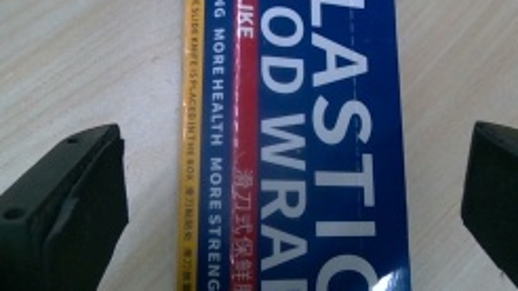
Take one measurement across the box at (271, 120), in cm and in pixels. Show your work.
True span ≈ 4.8 cm
Opposite edges: (184, 120), (401, 120)
Span in pixels = 401 − 184 = 217 px
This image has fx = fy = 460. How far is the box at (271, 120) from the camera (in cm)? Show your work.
Depth = focal length × true span ÷ span in pixels = 460 × 4.8 ÷ 217 = 10.2 cm
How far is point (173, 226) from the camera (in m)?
0.14
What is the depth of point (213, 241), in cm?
9.1
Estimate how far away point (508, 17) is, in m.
0.17
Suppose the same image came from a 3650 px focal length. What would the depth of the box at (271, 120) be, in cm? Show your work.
Depth = focal length × true span ÷ span in pixels = 3650 × 4.8 ÷ 217 = 80.7 cm
